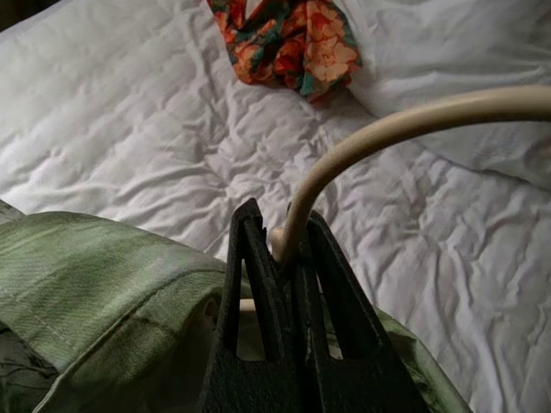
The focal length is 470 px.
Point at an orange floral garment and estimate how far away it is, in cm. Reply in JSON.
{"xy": [292, 47], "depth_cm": 87.0}
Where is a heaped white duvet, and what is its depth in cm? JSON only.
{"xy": [93, 116], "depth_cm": 81.5}
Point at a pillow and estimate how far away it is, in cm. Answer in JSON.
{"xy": [459, 33], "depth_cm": 79.5}
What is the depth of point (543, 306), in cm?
78.6
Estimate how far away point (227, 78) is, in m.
0.920
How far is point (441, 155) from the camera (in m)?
0.915
